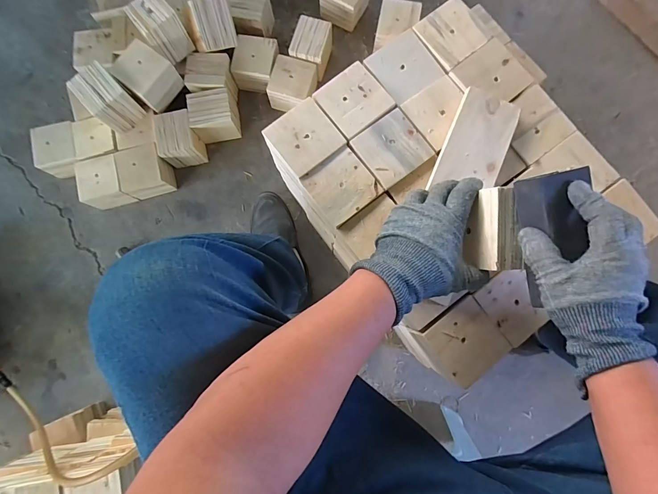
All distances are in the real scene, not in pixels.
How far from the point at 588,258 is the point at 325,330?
257 mm

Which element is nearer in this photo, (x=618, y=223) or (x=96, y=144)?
(x=618, y=223)

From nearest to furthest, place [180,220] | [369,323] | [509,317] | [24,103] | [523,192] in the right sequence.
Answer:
1. [369,323]
2. [523,192]
3. [509,317]
4. [180,220]
5. [24,103]

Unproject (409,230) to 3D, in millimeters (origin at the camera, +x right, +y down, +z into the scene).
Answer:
(89, -18, 380)

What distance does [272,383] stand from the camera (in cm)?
25.1

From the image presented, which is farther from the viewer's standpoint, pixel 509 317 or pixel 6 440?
pixel 6 440

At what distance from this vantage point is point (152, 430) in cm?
27.6

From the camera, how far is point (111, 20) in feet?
2.766

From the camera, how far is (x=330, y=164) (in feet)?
1.661

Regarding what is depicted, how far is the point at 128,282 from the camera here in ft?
0.913

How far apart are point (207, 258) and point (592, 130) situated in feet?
3.104

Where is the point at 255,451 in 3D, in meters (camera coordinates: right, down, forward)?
(-0.047, 0.133, 0.222)

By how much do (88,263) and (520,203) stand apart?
0.917 m

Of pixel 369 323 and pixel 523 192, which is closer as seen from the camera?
pixel 369 323

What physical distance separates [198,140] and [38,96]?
0.533 metres

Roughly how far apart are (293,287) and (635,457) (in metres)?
0.442

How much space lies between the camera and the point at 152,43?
724 millimetres

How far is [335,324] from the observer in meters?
0.301

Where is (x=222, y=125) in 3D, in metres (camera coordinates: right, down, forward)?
(-0.241, -0.274, 0.774)

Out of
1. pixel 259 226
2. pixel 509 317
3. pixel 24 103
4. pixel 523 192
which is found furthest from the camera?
pixel 24 103

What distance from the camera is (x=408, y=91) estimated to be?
520mm

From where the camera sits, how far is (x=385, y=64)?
1.717ft

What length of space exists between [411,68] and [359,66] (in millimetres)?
79
